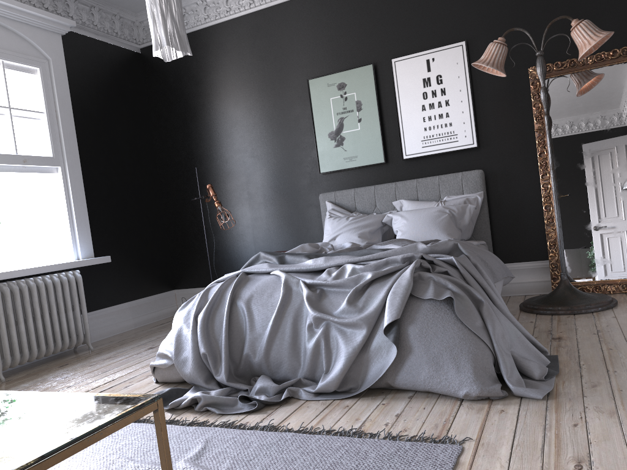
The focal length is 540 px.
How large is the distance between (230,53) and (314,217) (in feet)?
7.38

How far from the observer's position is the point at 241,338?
3.48 m

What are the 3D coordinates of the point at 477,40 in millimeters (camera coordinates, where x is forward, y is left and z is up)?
(5387, -1625, 2037)

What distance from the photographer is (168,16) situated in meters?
2.46

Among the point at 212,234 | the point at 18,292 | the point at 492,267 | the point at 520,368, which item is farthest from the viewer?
the point at 212,234

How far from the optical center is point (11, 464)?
3.93 feet

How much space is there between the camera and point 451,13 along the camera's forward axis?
215 inches

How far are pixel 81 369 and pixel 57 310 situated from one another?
2.80ft

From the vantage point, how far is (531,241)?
5.36m

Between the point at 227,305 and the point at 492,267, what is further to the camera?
the point at 492,267

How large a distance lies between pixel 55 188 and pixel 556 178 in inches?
201

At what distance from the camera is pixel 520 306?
475 centimetres

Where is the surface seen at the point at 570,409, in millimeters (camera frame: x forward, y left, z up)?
(2499, -1182, -752)

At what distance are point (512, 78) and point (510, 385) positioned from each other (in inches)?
142

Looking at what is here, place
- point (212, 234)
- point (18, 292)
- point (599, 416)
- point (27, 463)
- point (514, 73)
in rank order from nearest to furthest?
point (27, 463), point (599, 416), point (18, 292), point (514, 73), point (212, 234)

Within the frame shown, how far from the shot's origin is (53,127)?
562cm

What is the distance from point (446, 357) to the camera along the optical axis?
9.31 ft

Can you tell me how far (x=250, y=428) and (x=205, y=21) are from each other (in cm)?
541

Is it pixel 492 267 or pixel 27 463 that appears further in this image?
pixel 492 267

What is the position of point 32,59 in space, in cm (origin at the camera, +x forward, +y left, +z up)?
(547, 283, 188)

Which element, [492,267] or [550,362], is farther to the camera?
[492,267]

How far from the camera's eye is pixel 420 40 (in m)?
5.61

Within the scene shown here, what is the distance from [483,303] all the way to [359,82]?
140 inches
